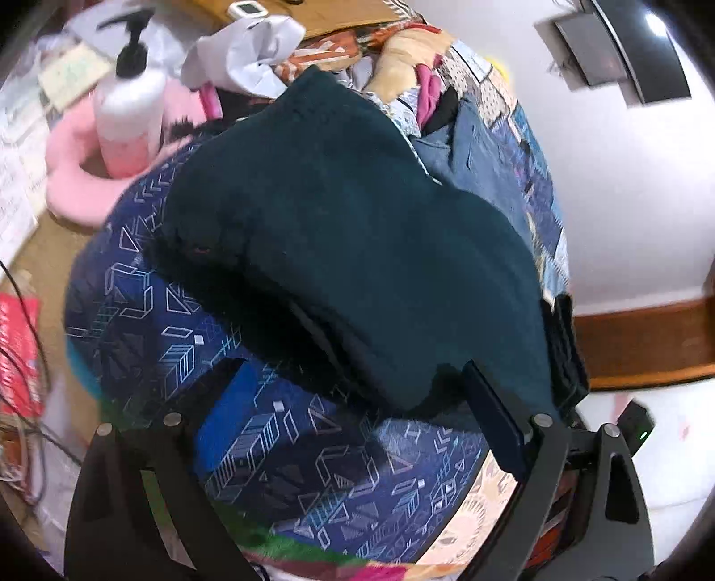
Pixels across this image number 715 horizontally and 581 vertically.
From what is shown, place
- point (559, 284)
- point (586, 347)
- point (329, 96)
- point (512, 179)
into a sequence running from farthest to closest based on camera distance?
point (586, 347) → point (559, 284) → point (512, 179) → point (329, 96)

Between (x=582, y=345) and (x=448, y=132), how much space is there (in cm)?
237.7

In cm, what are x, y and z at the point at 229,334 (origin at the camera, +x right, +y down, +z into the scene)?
(-5.4, 2.0, 10.6)

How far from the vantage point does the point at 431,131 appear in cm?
33.5

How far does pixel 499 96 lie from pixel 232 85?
0.69m

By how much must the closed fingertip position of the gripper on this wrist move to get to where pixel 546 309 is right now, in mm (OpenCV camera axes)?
(229, -9, 144)

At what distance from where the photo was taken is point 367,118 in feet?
0.54

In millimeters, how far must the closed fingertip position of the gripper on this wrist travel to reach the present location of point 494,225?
206

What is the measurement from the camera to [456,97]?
36.8cm

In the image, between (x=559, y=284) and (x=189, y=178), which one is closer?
(x=189, y=178)

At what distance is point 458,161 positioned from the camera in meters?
0.32

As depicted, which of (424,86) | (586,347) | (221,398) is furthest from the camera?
(586,347)

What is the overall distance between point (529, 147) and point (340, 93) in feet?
2.47

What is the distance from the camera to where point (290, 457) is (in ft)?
0.30

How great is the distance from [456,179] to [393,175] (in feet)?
0.55

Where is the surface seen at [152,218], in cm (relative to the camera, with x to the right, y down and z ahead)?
(-10.5, -3.5, 10.7)

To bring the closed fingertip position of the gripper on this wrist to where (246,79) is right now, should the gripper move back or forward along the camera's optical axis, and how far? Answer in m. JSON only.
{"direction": "forward", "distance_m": 0.083}

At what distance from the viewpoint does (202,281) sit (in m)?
0.11

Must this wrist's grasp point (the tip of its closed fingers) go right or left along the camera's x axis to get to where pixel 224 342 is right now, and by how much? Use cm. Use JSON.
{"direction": "left", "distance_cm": 5.6}

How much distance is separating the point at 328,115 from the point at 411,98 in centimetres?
27.1

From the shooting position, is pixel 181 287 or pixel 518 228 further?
pixel 518 228

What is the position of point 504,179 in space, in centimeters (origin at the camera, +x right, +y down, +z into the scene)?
(26.2, -19.4, 41.3)

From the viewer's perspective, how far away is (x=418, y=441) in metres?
0.12

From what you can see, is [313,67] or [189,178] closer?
[189,178]

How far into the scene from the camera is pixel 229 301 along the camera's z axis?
0.369 ft

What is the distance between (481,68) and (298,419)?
2.743 ft

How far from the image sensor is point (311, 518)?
0.08m
